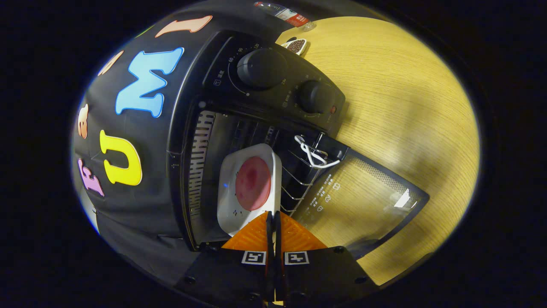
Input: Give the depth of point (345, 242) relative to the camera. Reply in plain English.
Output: Approximately 0.137 m.
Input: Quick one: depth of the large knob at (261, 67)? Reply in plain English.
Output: 0.076 m or so.
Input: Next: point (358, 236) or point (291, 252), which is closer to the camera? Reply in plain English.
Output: Point (291, 252) is closer to the camera.
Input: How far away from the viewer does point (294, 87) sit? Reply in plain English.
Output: 0.108 m.
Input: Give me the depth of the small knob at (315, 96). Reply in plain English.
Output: The depth is 0.109 m.
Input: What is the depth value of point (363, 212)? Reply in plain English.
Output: The depth is 0.134 m.
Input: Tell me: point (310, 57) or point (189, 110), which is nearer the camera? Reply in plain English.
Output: The nearer one is point (189, 110).
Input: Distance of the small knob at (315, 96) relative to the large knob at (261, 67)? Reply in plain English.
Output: That's roughly 0.056 m.
